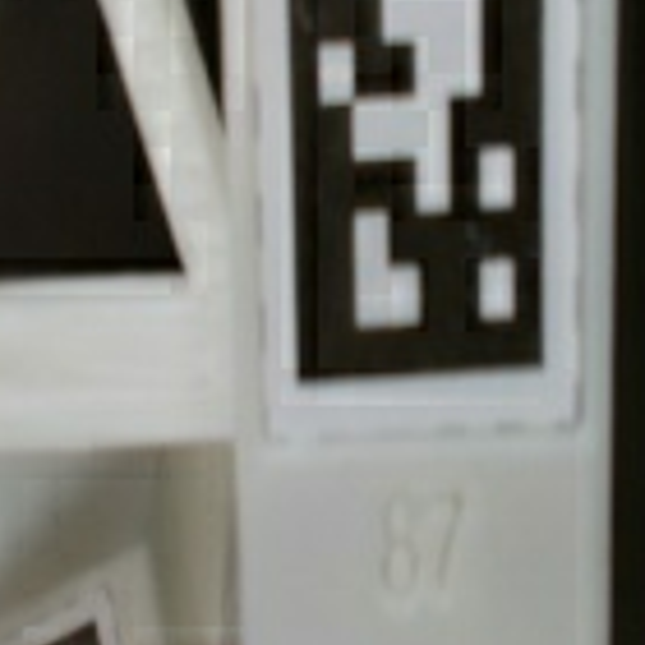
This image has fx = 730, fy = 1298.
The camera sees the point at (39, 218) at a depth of 0.212 metres.
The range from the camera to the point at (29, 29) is 0.206 metres.
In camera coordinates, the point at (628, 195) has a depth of 0.230 metres.
